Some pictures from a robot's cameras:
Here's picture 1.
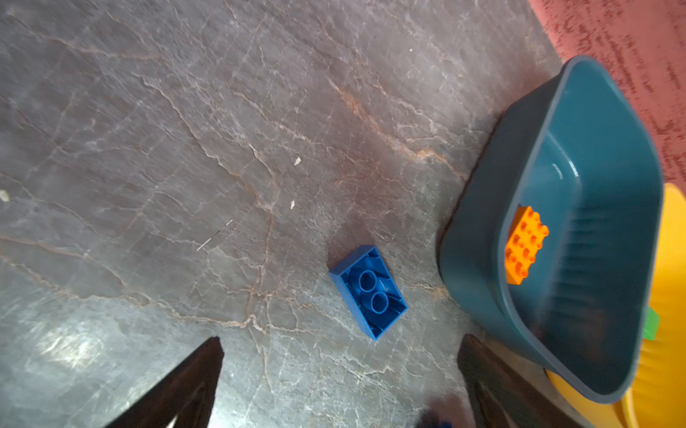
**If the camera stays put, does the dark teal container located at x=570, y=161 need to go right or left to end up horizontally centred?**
left

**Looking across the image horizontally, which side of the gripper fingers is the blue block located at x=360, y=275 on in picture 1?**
right

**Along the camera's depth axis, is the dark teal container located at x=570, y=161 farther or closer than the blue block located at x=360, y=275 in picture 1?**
farther

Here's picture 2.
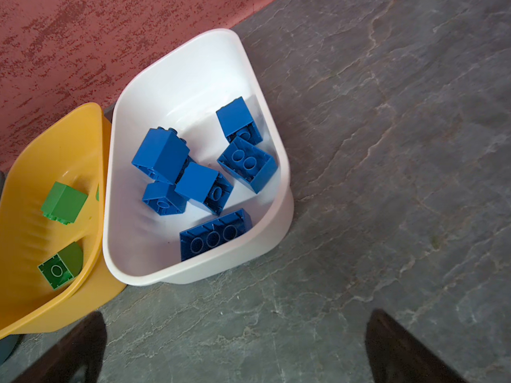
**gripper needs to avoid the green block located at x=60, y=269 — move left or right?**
right

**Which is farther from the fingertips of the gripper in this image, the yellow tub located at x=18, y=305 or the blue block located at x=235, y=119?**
the yellow tub

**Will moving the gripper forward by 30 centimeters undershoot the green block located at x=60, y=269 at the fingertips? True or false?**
false

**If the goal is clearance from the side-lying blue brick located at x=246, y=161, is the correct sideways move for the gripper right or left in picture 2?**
left

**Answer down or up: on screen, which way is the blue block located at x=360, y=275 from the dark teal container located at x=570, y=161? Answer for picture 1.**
down

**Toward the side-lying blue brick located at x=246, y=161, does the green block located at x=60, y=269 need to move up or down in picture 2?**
up

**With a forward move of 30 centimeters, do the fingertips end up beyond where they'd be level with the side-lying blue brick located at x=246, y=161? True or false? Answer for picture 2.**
true

